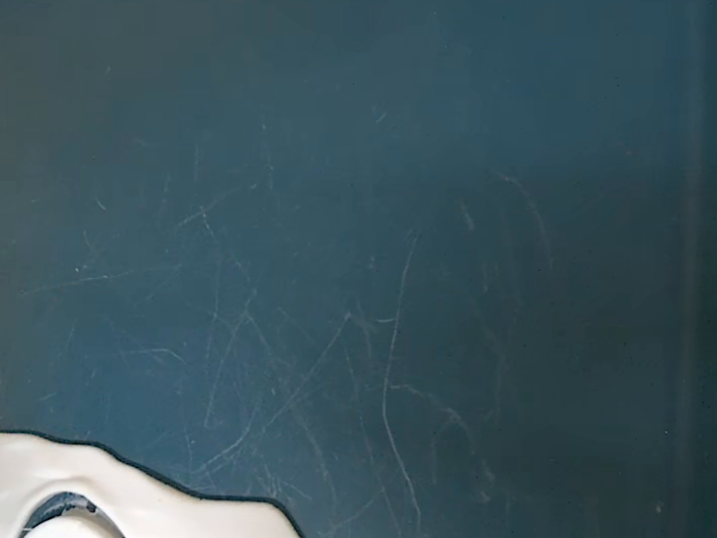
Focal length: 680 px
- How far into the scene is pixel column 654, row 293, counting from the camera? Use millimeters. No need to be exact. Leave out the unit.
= 165
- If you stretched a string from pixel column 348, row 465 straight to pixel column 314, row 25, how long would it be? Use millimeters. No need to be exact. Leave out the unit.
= 114
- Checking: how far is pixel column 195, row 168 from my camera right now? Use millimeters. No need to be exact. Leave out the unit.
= 205
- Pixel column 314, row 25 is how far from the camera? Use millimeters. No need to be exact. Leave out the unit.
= 204
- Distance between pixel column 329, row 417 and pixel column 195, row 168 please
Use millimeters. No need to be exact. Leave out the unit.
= 81
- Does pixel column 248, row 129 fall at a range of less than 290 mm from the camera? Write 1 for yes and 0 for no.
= 1
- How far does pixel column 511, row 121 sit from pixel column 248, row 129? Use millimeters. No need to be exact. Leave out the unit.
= 72
